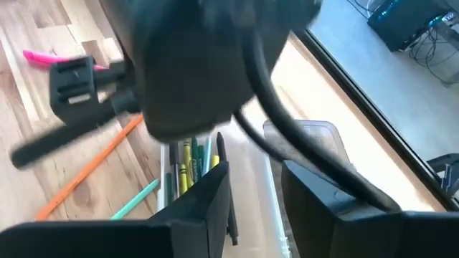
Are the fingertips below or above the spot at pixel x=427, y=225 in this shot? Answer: above
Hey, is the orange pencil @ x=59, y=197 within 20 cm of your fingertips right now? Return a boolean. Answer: false
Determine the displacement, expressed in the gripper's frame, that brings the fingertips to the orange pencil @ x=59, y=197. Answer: left by 19.3 cm; down by 9.7 cm; forward by 10.7 cm
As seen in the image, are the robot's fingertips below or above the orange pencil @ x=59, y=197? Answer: above
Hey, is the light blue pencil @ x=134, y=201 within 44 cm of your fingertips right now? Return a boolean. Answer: true
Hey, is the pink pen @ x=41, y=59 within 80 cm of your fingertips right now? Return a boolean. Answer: true
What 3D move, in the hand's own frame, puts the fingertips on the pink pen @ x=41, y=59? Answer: left by 26.4 cm; up by 3.5 cm; forward by 22.3 cm
